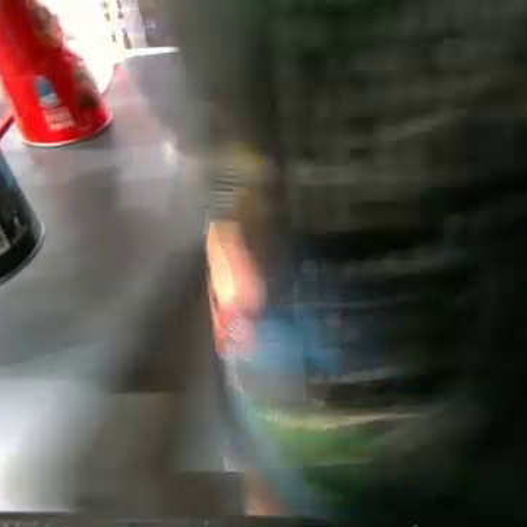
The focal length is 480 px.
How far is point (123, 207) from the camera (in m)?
0.30
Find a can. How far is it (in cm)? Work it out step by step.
Position in the image: (60, 110)
Endpoints: (1, 80), (68, 50)
Size in pixels = √((68 − 1)² + (80 − 50)²) = 73 px
Physical size ≈ 4.9 cm
Distance = focal length × physical size / size in pixels = 480 × 4.9 / 73 = 32.2 cm
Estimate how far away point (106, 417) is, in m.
0.18
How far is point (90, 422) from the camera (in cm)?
18.4
